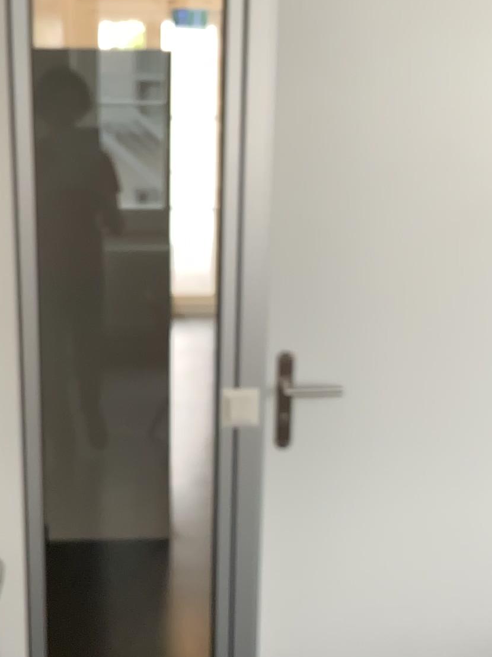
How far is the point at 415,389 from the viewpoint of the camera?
224 cm

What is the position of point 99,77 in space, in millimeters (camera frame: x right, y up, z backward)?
(-526, 903, -3475)

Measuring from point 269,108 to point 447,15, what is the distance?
1.40 feet

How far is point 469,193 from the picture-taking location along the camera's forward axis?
2162 mm

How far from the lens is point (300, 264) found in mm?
2141

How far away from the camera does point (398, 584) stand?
2336mm

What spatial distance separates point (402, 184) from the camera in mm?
2136

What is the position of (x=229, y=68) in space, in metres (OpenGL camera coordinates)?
(-0.04, 0.53, -2.01)

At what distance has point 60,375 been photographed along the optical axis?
12.2ft

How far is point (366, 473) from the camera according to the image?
227 centimetres

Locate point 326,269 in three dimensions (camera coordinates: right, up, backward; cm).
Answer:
(18, 13, -215)

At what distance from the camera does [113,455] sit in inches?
149

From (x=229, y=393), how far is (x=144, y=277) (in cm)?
158

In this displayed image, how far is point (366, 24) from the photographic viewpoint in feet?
6.75

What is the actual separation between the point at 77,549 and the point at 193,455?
0.70m
